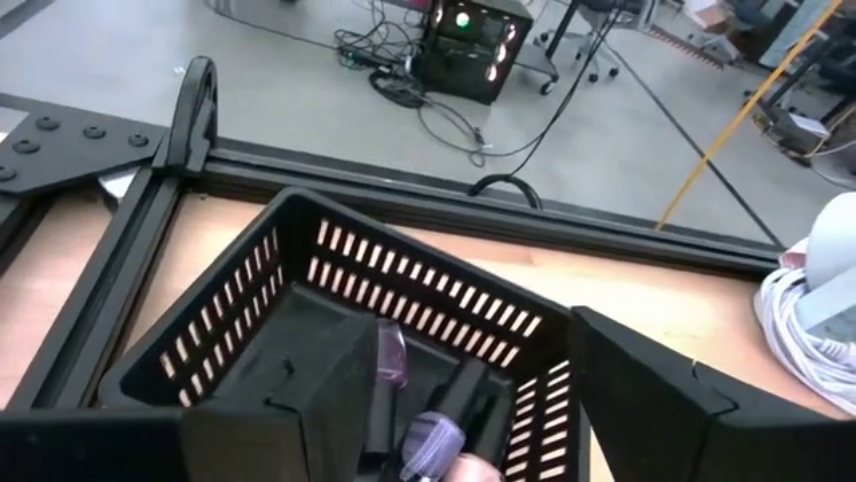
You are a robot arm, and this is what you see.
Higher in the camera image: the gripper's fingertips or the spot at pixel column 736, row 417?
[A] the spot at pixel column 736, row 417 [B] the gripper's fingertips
[B]
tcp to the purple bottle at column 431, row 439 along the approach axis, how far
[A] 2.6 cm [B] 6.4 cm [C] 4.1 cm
[C]
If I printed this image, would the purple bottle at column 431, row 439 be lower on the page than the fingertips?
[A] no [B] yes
[B]
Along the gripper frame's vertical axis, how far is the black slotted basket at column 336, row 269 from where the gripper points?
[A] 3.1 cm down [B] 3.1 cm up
[A]
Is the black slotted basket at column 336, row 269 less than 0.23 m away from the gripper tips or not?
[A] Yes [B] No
[A]
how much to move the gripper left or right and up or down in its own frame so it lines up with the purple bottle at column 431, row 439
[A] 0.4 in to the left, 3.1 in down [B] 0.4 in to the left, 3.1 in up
[A]
